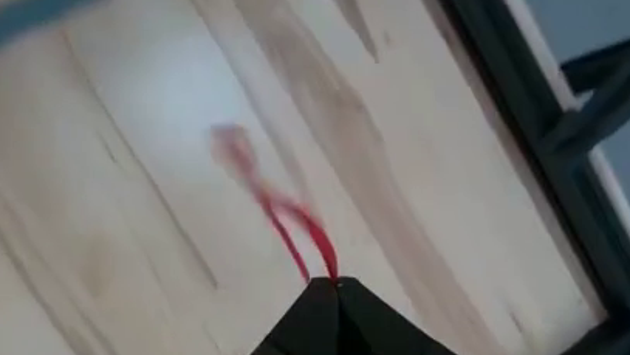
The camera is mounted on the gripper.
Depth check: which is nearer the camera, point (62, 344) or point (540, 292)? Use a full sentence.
For point (62, 344) versus point (540, 292), closer to the camera is point (62, 344).
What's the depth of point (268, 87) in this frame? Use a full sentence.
Measured from the camera, point (268, 87) is 25.2 cm away.
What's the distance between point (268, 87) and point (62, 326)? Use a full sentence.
Going straight from point (268, 87) to point (62, 326) covers 15.0 cm.
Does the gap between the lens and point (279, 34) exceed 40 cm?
no
